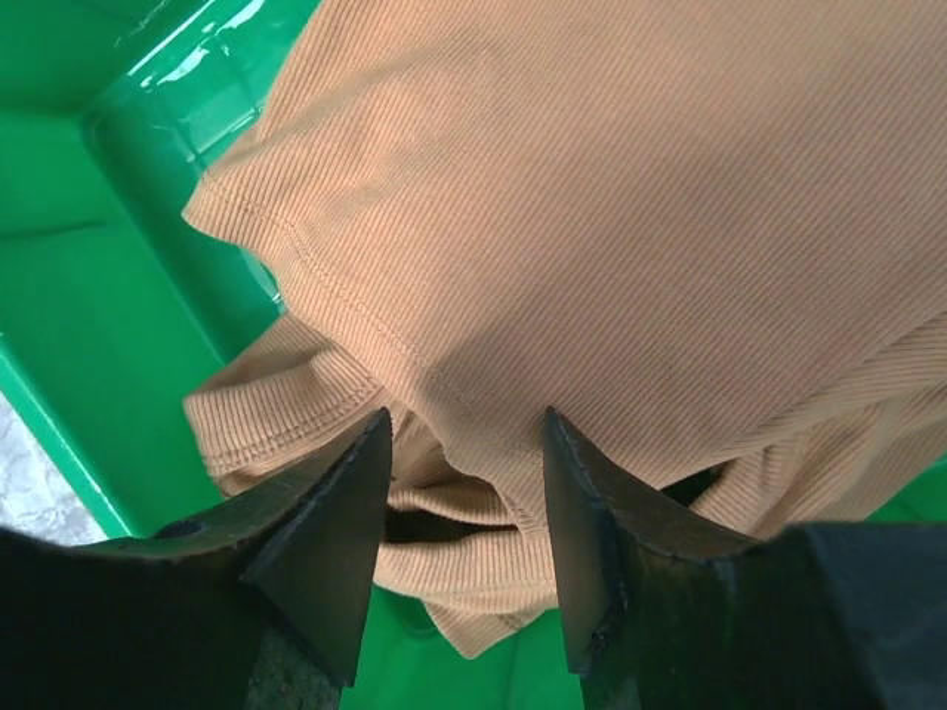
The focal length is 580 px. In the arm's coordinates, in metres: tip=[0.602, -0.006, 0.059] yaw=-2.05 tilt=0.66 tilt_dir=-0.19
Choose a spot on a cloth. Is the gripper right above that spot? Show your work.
Cloth: pixel (648, 218)
Spot straight below the gripper: (464, 424)
Gap right in the image ≈ 0.043 m
Gap up in the image ≈ 0.052 m
Image right, in the arm's axes = (cos(yaw), sin(yaw)) = (cos(-2.05), sin(-2.05)) = (-0.461, -0.887)
Image up, in the arm's axes = (-sin(yaw), cos(yaw)) = (0.887, -0.461)
Move = gap right · image right + gap up · image up = 0.043 · (-0.461, -0.887) + 0.052 · (0.887, -0.461) = (0.026, -0.062) m
Goal = tip + move = (0.602, -0.006) + (0.026, -0.062) = (0.628, -0.068) m
Distance to move = √(0.026² + (-0.062)²) = 0.067 m
Lined up (within 0.02 m)? 0.067 ≥ 0.02, so no
